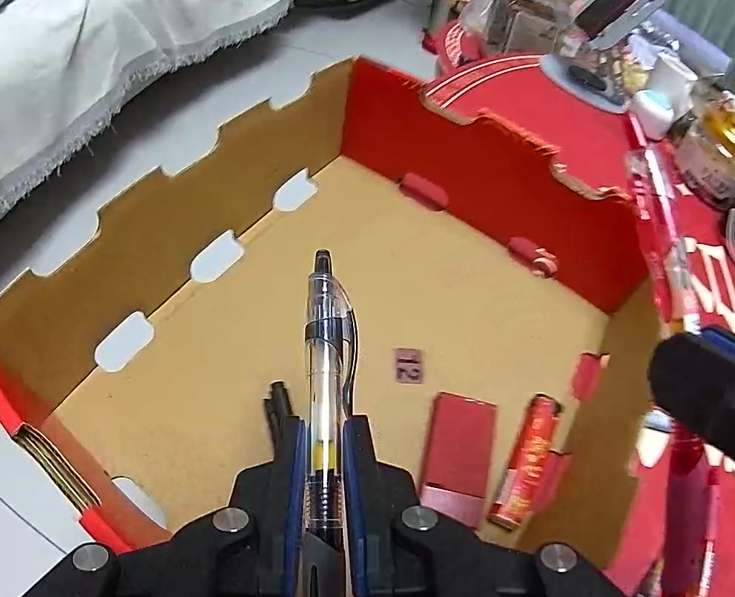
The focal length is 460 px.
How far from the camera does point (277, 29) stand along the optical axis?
1421 millimetres

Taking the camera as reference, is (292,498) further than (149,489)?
No

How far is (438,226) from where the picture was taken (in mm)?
318

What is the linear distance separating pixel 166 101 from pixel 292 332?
1.11m

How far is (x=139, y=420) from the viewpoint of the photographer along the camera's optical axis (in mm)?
208

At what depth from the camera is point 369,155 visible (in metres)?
0.33

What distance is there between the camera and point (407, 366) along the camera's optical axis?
0.820 ft

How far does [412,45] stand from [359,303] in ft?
5.09

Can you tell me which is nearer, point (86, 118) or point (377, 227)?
point (377, 227)

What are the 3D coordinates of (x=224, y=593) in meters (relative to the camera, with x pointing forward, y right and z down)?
(0.061, -0.023, 0.049)

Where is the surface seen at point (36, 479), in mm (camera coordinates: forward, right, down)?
(521, -501, 277)

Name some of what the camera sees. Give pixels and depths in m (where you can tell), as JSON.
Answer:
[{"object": "black pen", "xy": [276, 403], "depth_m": 0.217}, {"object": "clear black-ink pen", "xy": [324, 373]}, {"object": "open cardboard box", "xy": [444, 299], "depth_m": 0.282}, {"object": "red lighter", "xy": [529, 455], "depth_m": 0.220}, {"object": "flat red packet", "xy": [458, 447], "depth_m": 0.216}]

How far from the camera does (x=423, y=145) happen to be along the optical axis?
300 millimetres

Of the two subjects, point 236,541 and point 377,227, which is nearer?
point 236,541

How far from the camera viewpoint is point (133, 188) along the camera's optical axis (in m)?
0.18

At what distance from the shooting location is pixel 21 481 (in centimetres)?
51.1

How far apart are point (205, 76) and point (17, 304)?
1.26 metres

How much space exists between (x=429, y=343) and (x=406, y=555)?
193 millimetres
